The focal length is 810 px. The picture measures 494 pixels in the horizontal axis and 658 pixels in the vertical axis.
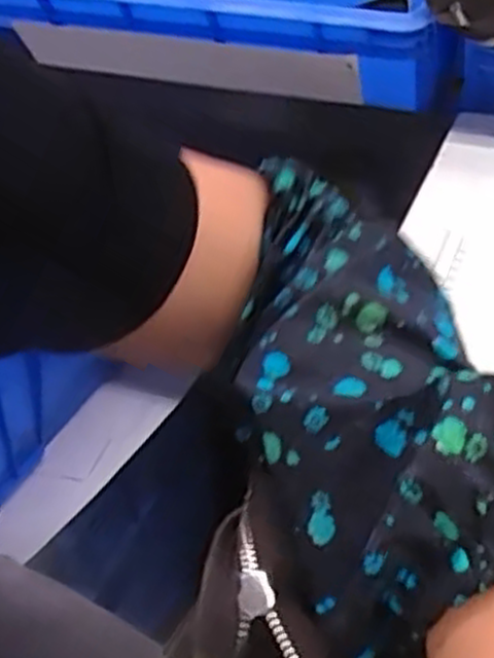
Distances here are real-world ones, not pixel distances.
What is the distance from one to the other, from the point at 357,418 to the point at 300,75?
0.449 meters

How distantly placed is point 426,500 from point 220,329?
5.54 inches

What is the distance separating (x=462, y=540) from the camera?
22.5 centimetres

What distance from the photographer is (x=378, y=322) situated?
0.301 meters

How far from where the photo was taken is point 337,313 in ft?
1.003

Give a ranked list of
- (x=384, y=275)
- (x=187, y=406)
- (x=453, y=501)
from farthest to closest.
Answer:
(x=187, y=406) > (x=384, y=275) > (x=453, y=501)

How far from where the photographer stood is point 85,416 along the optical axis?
2.819ft

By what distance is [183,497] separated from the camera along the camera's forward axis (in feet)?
3.181

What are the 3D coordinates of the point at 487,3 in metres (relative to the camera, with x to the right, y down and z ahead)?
(0.162, -0.220, 0.538)

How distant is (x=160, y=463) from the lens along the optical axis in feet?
3.192

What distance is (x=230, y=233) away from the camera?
346mm

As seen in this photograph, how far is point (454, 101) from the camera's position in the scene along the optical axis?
62.1 centimetres

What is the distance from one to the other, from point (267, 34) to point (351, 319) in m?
0.396

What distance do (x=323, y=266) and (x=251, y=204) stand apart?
5.3 centimetres

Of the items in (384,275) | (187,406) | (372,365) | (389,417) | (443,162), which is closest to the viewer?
(389,417)

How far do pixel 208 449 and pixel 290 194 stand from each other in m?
0.655

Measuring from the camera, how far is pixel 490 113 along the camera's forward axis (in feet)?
2.023

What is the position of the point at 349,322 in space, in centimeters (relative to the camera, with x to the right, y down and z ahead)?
(3.9, -0.3, 30.5)

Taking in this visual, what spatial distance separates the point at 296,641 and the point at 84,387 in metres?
0.640

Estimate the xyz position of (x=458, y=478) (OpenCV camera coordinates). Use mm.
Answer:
(60, 42, 229)

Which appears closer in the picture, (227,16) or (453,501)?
(453,501)

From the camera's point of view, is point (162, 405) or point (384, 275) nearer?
point (384, 275)

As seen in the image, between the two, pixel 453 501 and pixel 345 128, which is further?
pixel 345 128
